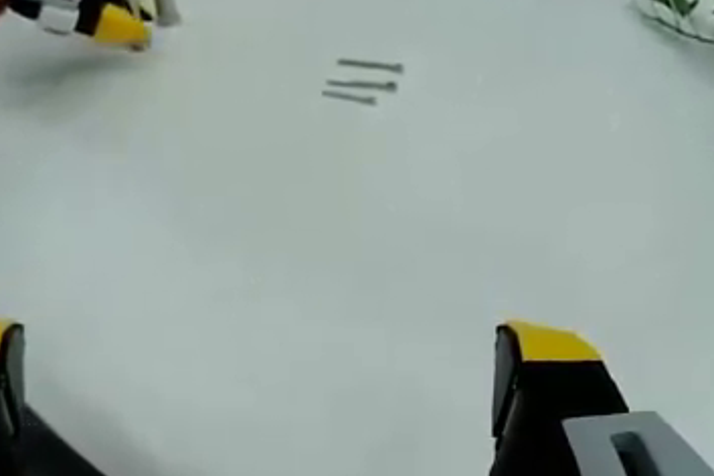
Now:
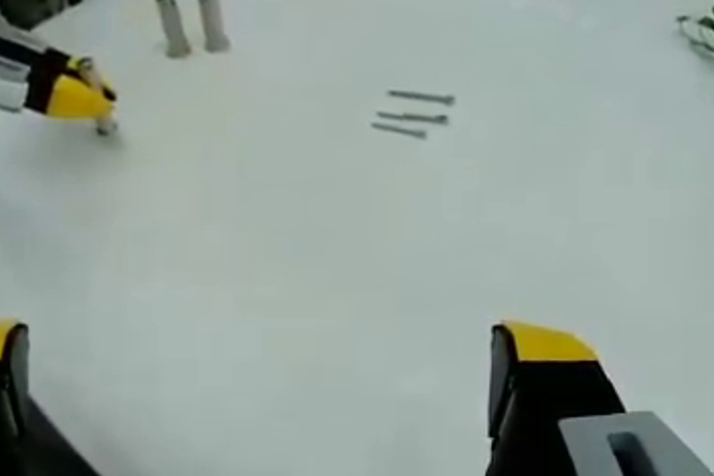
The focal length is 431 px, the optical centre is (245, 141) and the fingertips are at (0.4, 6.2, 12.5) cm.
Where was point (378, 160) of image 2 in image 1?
[330, 127]
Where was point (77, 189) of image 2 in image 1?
[42, 166]
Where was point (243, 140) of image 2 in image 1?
[198, 111]
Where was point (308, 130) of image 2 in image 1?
[260, 100]
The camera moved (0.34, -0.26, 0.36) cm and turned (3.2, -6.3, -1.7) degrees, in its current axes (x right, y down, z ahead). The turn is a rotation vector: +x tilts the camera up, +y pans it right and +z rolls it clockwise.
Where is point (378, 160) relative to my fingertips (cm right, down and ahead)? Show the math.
Match in image 1: (330, 127)
Lens distortion: small
Corrected for the turn = (330, 127) rotated by (-3.2, 6.3, 1.7) degrees = (381, 154)
Parallax in y = 154 - 160 = -6 px, too small to triangulate
Depth by eye ≈ 27.0 cm
Right of the camera ≈ 8.6 cm
Down from the camera ≈ 1.3 cm
Offset = (right, down, depth) - fingertips = (8.6, 1.3, 27.0) - (0.4, 6.2, 12.5) = (8.2, -4.9, 14.5) cm
Between the fingers? no
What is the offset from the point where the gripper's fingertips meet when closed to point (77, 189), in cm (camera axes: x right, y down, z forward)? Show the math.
Match in image 1: (42, 166)
Lens distortion: too large to triangulate
Depth by eye ≈ 29.5 cm
Right of the camera ≈ -12.2 cm
Down from the camera ≈ 3.5 cm
Offset = (right, down, depth) - fingertips = (-12.2, 3.5, 29.5) - (0.4, 6.2, 12.5) = (-12.6, -2.7, 17.0) cm
Between the fingers? no
